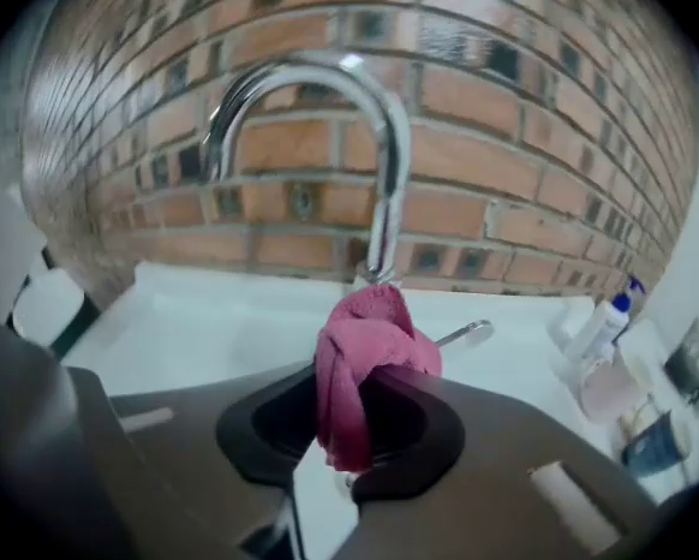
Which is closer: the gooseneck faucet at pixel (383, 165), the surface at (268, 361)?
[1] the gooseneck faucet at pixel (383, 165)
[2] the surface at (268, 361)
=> 1
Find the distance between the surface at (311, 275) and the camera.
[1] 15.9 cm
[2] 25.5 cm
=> 2
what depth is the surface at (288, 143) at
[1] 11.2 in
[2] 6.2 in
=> 2
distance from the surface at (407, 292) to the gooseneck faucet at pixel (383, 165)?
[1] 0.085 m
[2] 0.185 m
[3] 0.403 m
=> 2
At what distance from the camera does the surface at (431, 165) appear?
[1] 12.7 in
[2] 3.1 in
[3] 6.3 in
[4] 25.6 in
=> 3
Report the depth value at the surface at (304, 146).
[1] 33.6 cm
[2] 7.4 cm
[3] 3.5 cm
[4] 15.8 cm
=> 4
